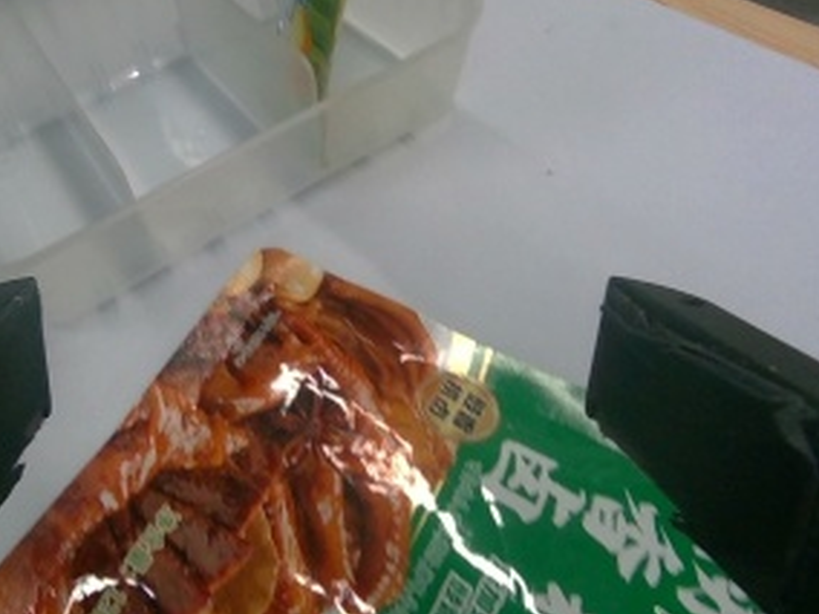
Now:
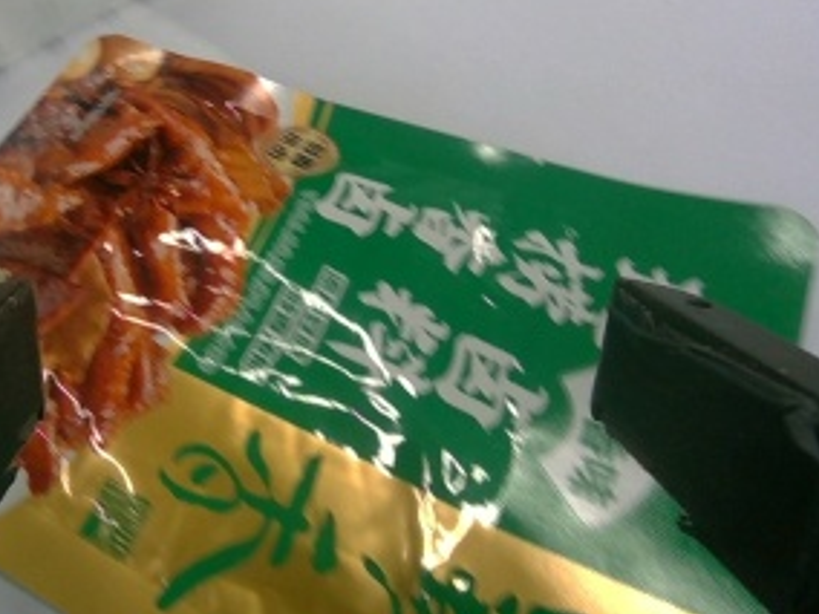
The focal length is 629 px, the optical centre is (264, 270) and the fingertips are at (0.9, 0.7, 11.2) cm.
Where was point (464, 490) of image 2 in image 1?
out of view
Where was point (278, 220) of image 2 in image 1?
[442, 494]
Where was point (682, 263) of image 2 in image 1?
out of view
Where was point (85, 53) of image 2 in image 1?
[247, 266]
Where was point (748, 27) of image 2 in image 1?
out of view
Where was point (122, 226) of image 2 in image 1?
[287, 478]
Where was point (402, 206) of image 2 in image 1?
[570, 489]
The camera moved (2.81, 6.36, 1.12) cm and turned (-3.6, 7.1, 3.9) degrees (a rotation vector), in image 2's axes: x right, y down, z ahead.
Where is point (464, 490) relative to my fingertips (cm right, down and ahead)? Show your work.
Same point in image 1: out of view, so can't triangulate
Depth by eye ≈ 14.1 cm
Right of the camera = (x - centre x) · depth / focal length = (464 - 264) · 14.1 / 629 = 4.5 cm
Down from the camera = (y - centre y) · depth / focal length = (490 - 270) · 14.1 / 629 = 4.9 cm
Offset = (right, down, depth) - fingertips = (4.5, 4.9, 14.1) - (0.9, 0.7, 11.2) = (3.6, 4.2, 2.9) cm
Would closing now pinch that exact spot? no
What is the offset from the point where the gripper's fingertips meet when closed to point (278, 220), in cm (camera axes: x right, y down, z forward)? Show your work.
Same point in image 1: (442, 494)
Lens distortion: small
With the camera's turn undone = (442, 494) rotated by (3.6, -7.1, -3.9) degrees = (370, 436)
Disparity in y = 436 - 220 = 216 px
Pixels from centre = 436 - 270 = 166 px
Depth = (focal length · move down - pixels from centre · move ahead) / disparity = (629 · 6.36 - 166 · 1.12) / 216 = (4000.44 - 185.92) / 216 = 3814.52 / 216 = 17.7 cm
Right of the camera = (x - centre x) · depth / focal length = (278 - 264) · 17.7 / 629 = 0.4 cm
Down from the camera = (y - centre y) · depth / focal length = (220 - 270) · 17.7 / 629 = -1.4 cm
Offset = (right, down, depth) - fingertips = (0.4, -1.4, 17.7) - (0.9, 0.7, 11.2) = (-0.5, -2.1, 6.5) cm
Would closing now pinch that exact spot? no
